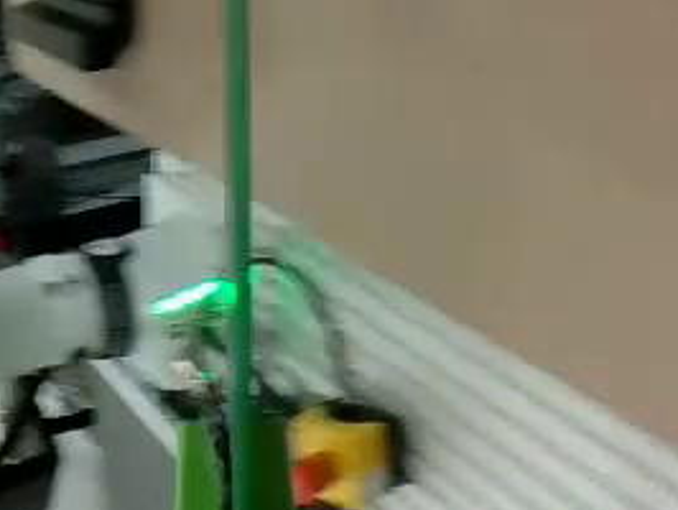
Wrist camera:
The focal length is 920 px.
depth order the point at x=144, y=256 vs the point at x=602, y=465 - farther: point at x=144, y=256
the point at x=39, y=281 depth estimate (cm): 88.3
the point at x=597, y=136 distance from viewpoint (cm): 37.7
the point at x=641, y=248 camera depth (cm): 37.2
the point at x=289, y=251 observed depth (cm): 88.0
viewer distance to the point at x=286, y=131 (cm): 56.5
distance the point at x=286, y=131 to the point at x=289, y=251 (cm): 32.4
